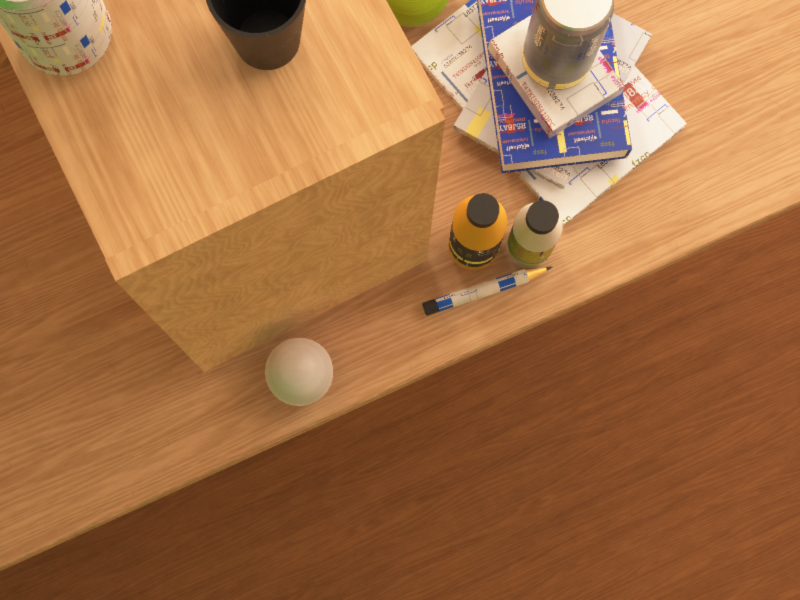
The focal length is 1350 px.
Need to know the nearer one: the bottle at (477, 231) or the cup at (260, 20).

Between the bottle at (477, 231) and the cup at (260, 20), the lens is nearest to the cup.

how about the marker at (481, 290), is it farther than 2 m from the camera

Nope.

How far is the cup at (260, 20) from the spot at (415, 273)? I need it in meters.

The vector from the cup at (260, 20) to the spot at (415, 273) has a length of 0.48 m.

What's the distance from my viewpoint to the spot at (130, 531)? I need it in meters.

From the lens, the spot at (130, 531) is about 2.06 m away.

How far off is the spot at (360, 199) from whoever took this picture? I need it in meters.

The photo places the spot at (360, 199) at a depth of 1.03 m.

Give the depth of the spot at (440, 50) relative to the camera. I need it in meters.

From the look of it, the spot at (440, 50) is 1.41 m from the camera.

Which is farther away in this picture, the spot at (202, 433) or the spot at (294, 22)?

Between the spot at (294, 22) and the spot at (202, 433), the one that lies farther from the camera is the spot at (202, 433).

